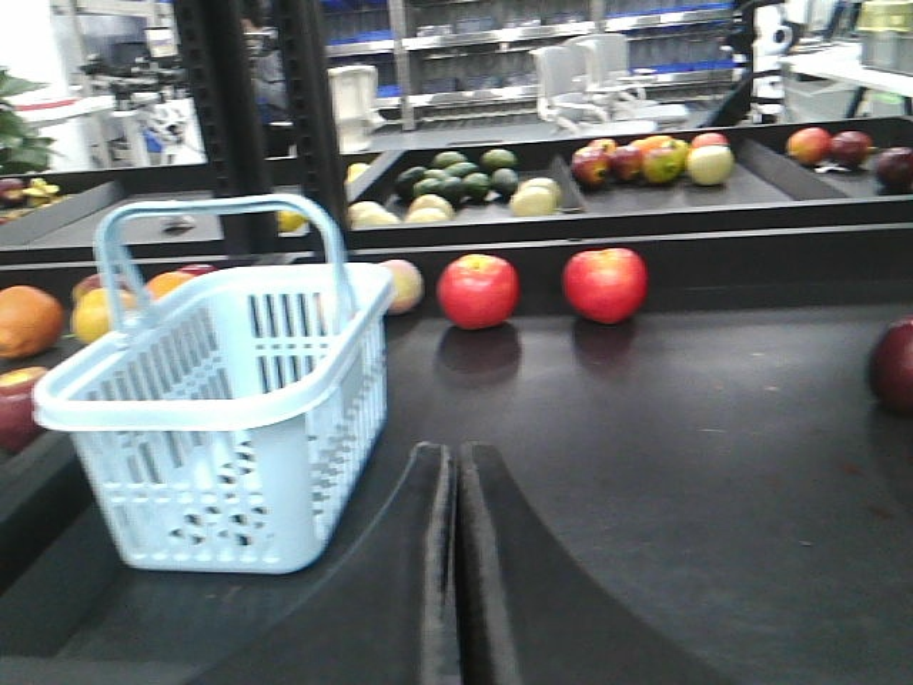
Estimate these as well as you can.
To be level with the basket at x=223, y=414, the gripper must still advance 27.2 centimetres.
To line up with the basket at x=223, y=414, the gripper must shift left.
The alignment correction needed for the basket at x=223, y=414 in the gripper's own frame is 13.3 centimetres left and 13.2 centimetres down.
